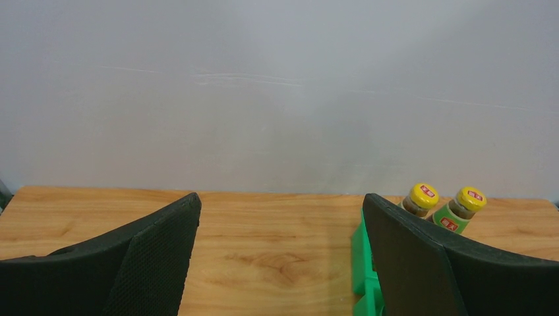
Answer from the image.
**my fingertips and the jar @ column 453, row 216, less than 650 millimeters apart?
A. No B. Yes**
B

